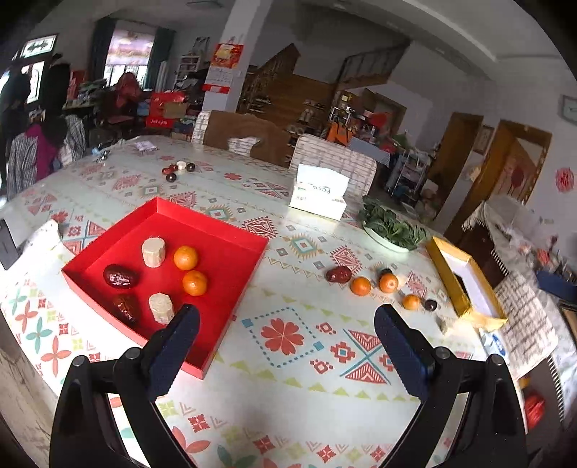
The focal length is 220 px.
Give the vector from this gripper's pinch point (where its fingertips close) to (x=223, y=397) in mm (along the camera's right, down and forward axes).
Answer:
(-66, 125, 50)

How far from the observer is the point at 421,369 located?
59 mm

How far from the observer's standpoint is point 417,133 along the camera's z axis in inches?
149.80

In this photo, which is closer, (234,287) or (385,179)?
(234,287)

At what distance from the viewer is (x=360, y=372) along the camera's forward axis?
24.5cm

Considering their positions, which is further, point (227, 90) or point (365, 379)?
point (227, 90)

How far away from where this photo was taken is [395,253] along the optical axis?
525 millimetres

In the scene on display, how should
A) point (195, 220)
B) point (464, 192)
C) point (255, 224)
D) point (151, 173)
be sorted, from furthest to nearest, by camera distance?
point (464, 192) > point (151, 173) > point (255, 224) > point (195, 220)

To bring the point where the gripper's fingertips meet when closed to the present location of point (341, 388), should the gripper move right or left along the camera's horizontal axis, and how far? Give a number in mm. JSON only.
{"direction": "right", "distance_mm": 66}

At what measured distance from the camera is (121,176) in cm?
44.7

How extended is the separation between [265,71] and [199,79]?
1.470 meters

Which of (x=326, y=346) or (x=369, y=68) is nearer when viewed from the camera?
(x=326, y=346)

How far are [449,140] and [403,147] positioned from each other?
980mm

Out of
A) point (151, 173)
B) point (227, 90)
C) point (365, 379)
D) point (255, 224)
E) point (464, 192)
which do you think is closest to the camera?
point (365, 379)

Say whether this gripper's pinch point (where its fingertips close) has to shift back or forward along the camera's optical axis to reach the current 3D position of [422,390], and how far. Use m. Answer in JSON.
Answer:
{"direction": "back", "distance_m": 0.075}

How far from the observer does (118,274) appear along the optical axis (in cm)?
21.9

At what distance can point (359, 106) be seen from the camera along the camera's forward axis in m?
2.749

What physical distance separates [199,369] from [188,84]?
124.46 inches

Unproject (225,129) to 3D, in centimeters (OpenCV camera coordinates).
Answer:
(-29.3, -53.1, 91.6)

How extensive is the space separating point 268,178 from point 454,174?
3359 millimetres

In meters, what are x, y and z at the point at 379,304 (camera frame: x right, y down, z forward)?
(0.163, 0.109, 0.361)

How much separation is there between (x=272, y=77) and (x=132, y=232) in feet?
14.201

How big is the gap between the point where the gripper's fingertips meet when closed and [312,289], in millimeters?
223

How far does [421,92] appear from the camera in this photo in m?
3.204

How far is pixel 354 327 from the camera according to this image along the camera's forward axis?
305 millimetres

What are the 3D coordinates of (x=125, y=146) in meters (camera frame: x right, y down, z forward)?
(-0.608, -0.362, 0.610)

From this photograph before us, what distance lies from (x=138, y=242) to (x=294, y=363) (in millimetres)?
298
